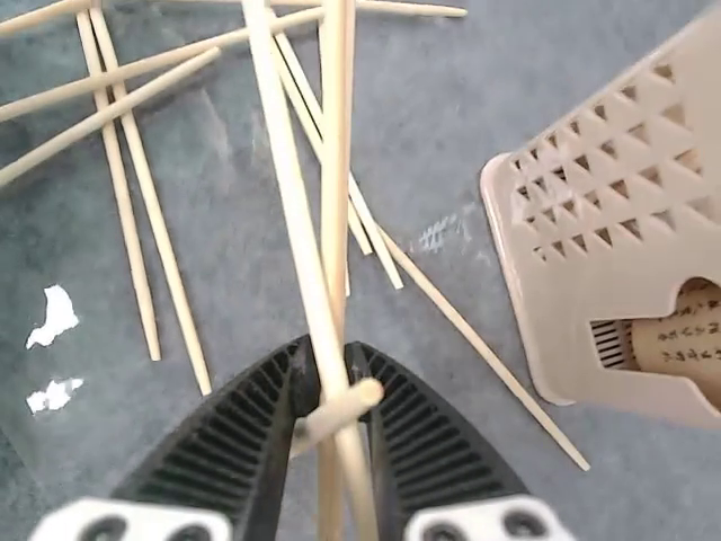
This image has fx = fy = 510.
- deeper object, the spot at x=233, y=142 vs the spot at x=670, y=170: the spot at x=233, y=142
- measured depth of the spot at x=545, y=413: 28 centimetres
- depth to the spot at x=304, y=487: 25 centimetres
